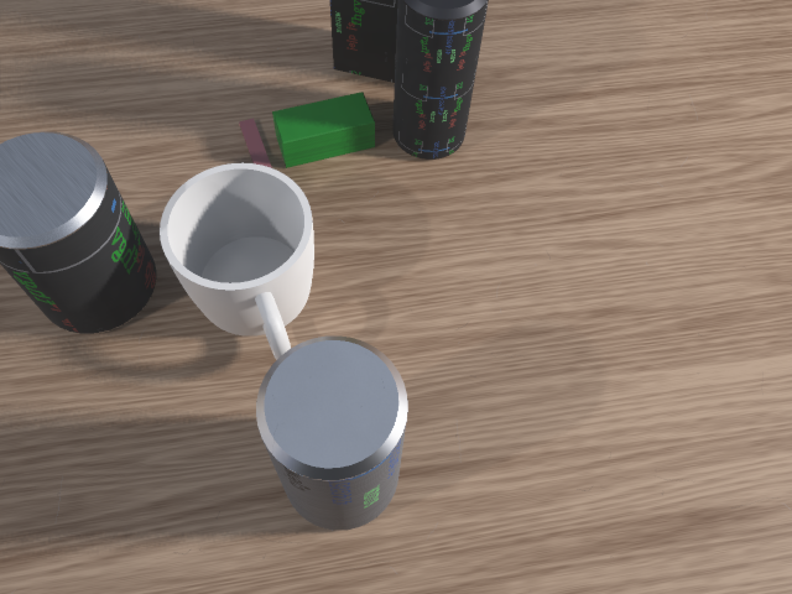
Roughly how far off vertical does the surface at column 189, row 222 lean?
3 degrees.

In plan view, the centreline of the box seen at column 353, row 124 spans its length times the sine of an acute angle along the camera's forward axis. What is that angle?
18 degrees.

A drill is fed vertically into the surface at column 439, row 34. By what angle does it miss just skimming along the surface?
0 degrees.

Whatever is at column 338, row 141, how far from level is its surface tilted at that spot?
90 degrees.

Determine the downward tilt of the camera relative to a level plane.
62 degrees.

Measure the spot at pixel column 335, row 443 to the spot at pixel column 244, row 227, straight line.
21.6 cm.

